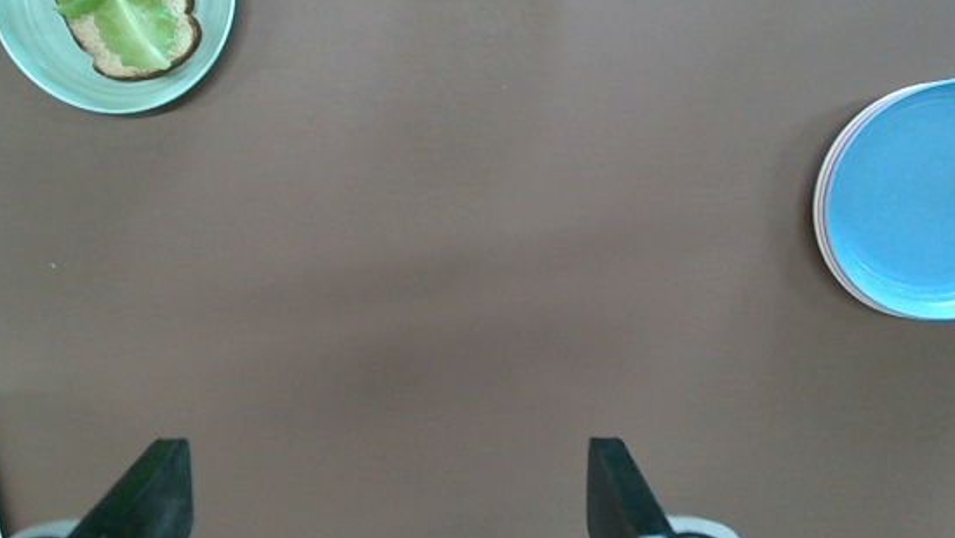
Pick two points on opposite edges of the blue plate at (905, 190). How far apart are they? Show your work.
Real span ~ 18.4 cm
Opposite edges: (904, 94), (904, 316)
Span in the image = 316 - 94 = 222 px
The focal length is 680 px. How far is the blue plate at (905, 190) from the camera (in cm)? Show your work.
Distance = focal length * real span / span in the image = 680 * 18.4 / 222 = 56.4 cm
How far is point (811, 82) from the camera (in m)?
0.56
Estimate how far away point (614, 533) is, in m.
0.13
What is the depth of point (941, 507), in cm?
60.4
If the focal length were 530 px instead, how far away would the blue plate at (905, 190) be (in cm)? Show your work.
Distance = focal length * real span / span in the image = 530 * 18.4 / 222 = 43.9 cm
